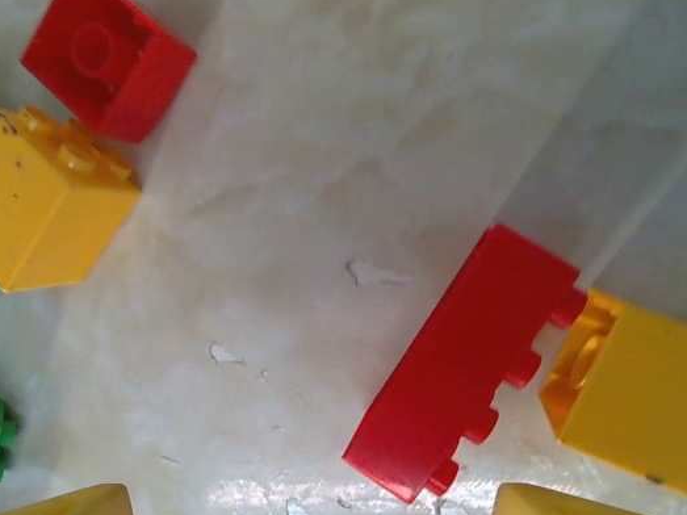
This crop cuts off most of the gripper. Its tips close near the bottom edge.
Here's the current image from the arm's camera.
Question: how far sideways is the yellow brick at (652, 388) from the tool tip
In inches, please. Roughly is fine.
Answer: right: 3

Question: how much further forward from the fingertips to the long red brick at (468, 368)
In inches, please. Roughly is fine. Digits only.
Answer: 1

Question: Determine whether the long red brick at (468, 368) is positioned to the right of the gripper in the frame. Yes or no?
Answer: Yes

